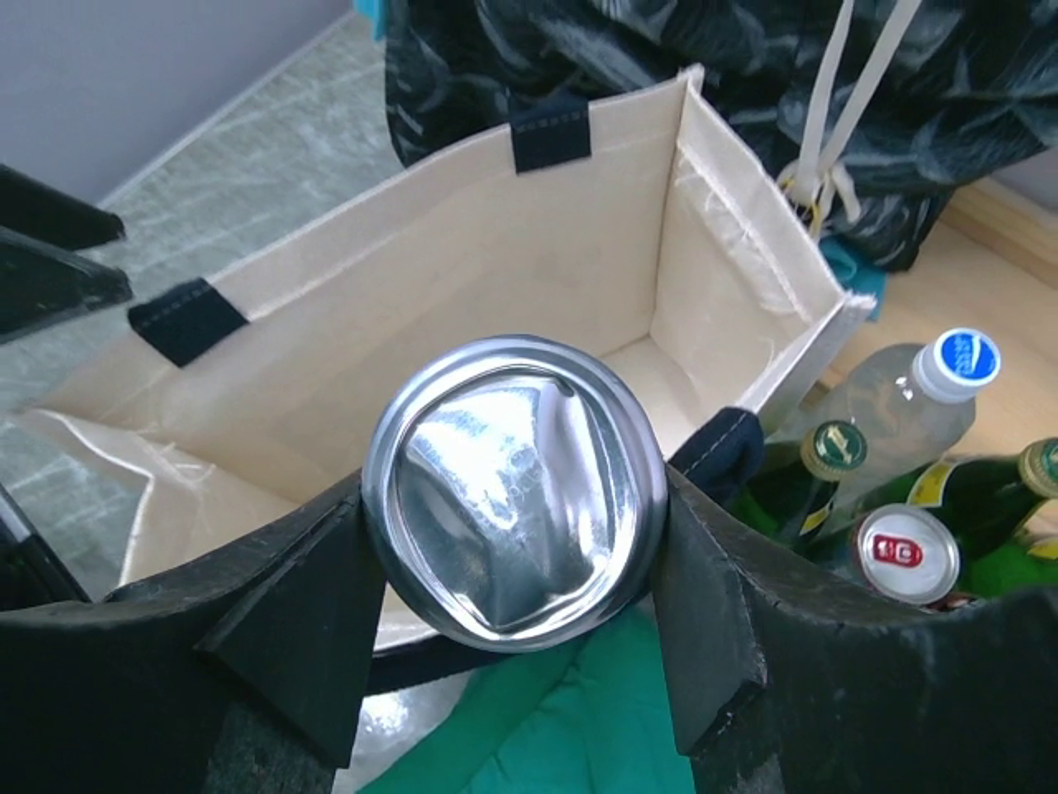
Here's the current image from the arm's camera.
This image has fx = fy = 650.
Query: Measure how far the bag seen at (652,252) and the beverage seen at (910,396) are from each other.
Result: About 176 millimeters.
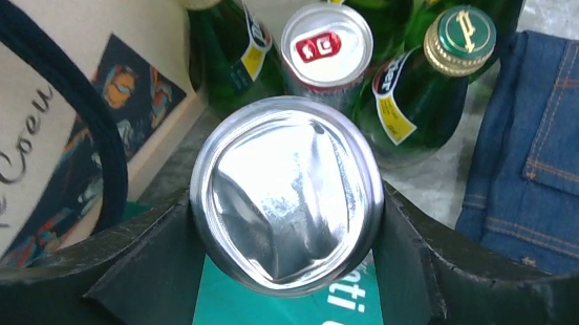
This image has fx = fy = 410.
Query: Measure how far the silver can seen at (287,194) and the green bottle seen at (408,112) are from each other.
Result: About 140 millimeters.
